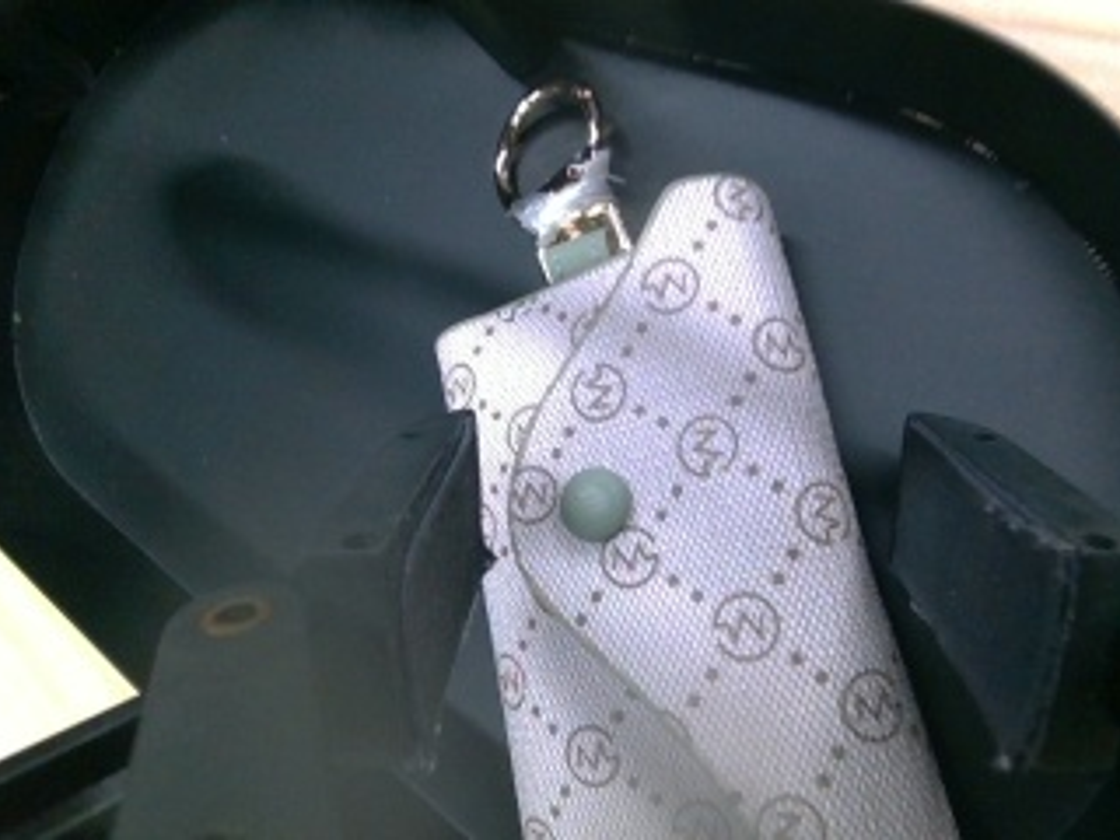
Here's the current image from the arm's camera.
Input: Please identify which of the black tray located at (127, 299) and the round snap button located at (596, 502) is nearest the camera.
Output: The round snap button, by the look of it.
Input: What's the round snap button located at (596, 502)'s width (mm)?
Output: Somewhere near 10 millimeters.
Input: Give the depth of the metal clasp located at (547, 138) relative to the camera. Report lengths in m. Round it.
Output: About 0.15 meters from the camera.
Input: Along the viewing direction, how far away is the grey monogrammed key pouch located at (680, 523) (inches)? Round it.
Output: Close to 4 inches.
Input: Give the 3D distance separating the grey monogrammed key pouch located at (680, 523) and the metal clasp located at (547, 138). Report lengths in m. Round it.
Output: About 0.09 meters apart.
